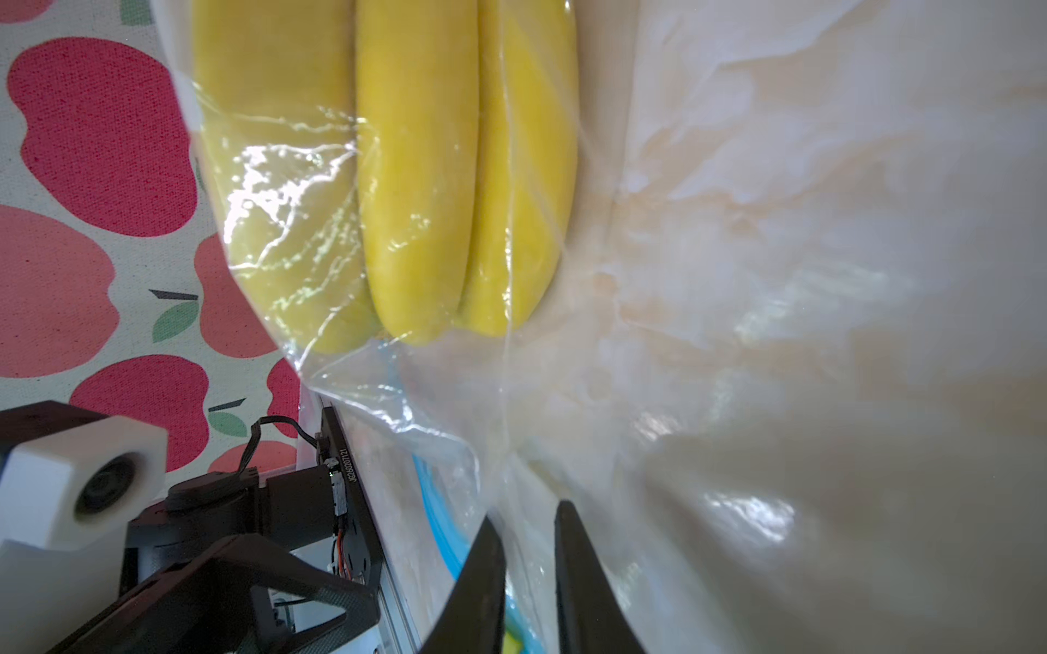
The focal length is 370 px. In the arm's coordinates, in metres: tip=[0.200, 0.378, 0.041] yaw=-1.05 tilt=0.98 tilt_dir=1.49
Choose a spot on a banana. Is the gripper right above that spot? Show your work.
Banana: pixel (419, 169)
Spot straight below the gripper: (597, 495)
Gap right in the picture: about -0.013 m
Gap up in the picture: about 0.084 m
Picture right, in the arm's axes = (cos(yaw), sin(yaw)) = (cos(-1.05), sin(-1.05)) = (0.498, -0.867)
Picture up, in the arm's axes = (-sin(yaw), cos(yaw)) = (0.867, 0.498)
Move = gap right * picture right + gap up * picture up = -0.013 * (0.498, -0.867) + 0.084 * (0.867, 0.498) = (0.066, 0.053) m
Goal = tip + move = (0.200, 0.378) + (0.066, 0.053) = (0.266, 0.431) m
Length of the move = sqrt(0.066^2 + 0.053^2) = 0.085 m
Lined up (within 0.02 m)? 0.085 >= 0.02, so no
